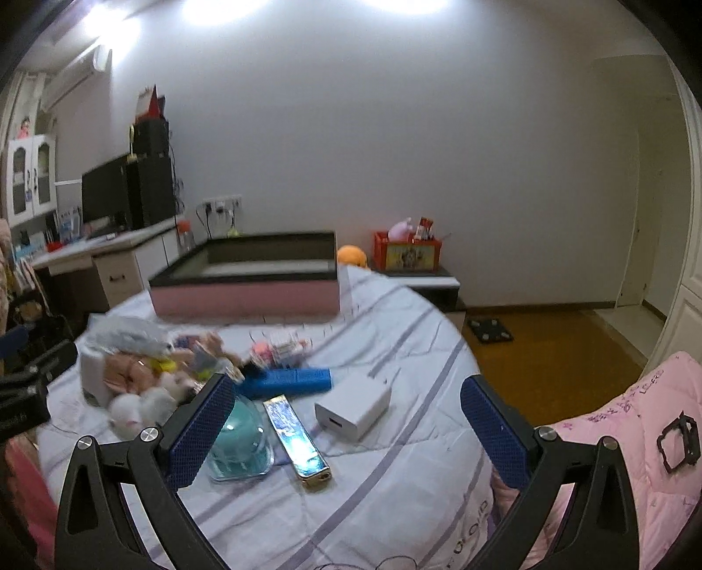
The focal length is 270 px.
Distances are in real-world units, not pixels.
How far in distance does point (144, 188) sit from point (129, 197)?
0.317 ft

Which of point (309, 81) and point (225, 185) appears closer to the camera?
point (309, 81)

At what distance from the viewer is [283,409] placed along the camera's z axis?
19.2 cm

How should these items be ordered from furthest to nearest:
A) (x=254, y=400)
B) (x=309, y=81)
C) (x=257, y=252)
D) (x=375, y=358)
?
(x=309, y=81)
(x=257, y=252)
(x=375, y=358)
(x=254, y=400)

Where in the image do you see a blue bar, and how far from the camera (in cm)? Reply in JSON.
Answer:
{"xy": [290, 382], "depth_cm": 22.0}

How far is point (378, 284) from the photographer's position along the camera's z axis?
0.42 m

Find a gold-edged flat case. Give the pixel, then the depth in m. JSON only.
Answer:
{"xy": [296, 441], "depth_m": 0.164}

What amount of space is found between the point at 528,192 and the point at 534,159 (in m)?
0.24

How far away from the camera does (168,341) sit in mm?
226

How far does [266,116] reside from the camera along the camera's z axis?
1.13m

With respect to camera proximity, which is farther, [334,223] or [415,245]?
[334,223]

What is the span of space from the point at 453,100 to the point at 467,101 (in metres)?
0.09

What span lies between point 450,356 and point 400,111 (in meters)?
1.40

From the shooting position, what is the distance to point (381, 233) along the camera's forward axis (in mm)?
1438

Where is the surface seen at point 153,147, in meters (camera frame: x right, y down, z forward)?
(-0.963, -0.769, 0.931)

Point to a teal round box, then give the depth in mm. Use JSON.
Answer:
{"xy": [239, 443], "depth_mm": 149}

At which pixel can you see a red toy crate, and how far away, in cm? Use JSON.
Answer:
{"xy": [406, 254], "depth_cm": 130.0}

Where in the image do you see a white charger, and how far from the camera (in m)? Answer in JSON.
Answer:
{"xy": [353, 406], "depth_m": 0.185}

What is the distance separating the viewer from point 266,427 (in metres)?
0.19

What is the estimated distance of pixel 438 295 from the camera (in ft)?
4.10

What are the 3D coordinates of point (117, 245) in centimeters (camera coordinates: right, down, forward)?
(-99.2, -24.0, 84.3)

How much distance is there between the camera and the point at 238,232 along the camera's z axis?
4.600 feet
